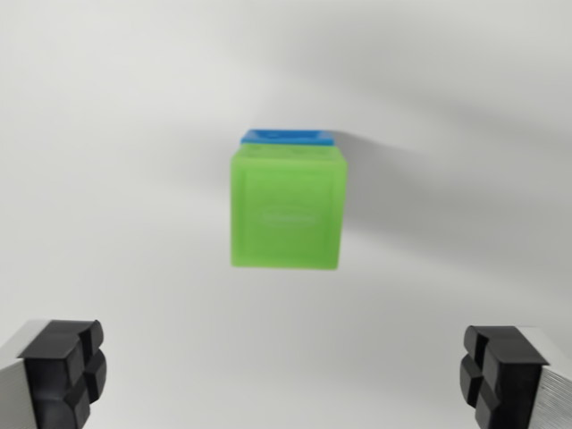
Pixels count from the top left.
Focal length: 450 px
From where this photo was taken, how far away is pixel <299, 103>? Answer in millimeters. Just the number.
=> 303
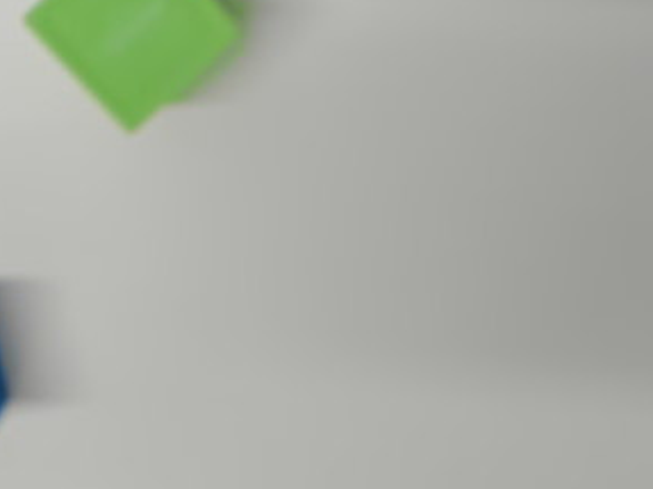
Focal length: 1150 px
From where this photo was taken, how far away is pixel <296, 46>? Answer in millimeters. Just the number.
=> 442
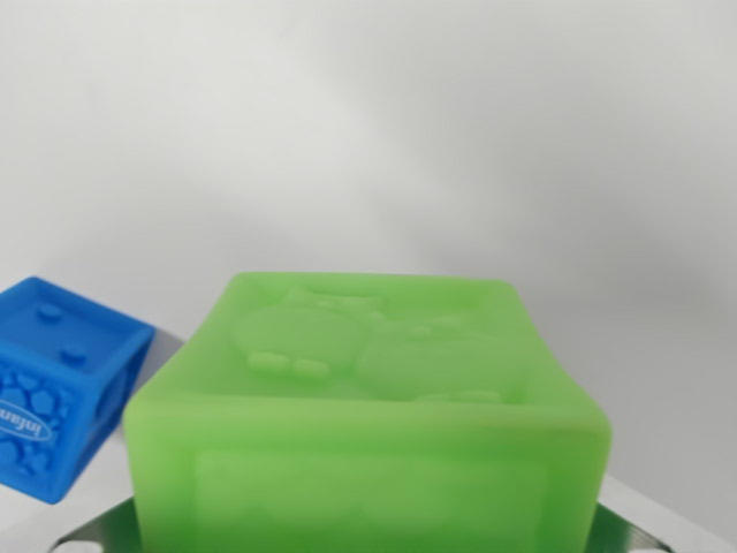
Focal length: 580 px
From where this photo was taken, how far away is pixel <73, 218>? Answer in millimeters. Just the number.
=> 233
